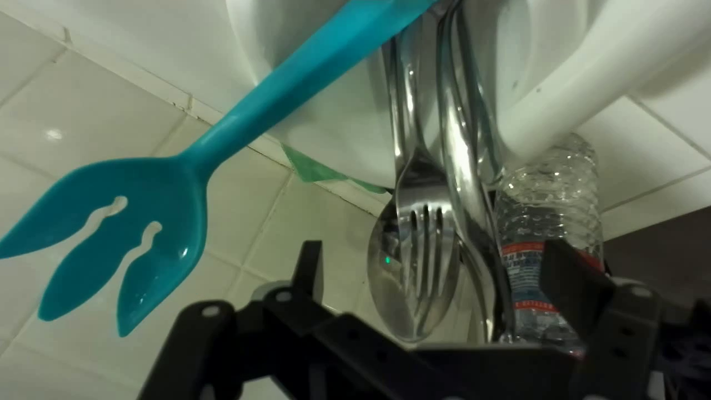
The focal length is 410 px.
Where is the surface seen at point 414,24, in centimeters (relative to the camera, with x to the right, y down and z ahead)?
(2.3, -7.3, 16.8)

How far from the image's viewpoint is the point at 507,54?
0.469 ft

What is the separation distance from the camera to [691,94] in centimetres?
22.7

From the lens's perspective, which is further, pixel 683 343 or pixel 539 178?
pixel 539 178

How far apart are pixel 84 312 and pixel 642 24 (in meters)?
0.356

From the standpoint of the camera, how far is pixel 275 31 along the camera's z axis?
15.5 centimetres

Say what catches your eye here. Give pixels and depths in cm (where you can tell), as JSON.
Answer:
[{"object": "teal utensil", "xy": [177, 192], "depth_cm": 17.9}, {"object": "cutlery", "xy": [462, 170], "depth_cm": 15.8}, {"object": "fork", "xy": [424, 189], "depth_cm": 16.6}, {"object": "bottle", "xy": [544, 211], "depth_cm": 24.1}, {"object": "spoon", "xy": [385, 271]}]

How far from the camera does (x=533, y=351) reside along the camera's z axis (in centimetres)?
9.4

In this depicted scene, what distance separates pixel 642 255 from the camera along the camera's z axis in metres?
1.714

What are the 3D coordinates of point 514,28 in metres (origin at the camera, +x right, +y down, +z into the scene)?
(0.052, -0.058, 0.135)

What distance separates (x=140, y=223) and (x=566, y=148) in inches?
9.83

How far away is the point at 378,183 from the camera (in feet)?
0.625

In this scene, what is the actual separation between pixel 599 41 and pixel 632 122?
0.569 ft

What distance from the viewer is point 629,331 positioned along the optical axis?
3.58 inches

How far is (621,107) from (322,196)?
265 mm

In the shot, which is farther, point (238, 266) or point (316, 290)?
point (238, 266)

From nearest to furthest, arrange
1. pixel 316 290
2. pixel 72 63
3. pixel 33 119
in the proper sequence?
pixel 316 290, pixel 33 119, pixel 72 63

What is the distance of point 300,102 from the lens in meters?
0.162
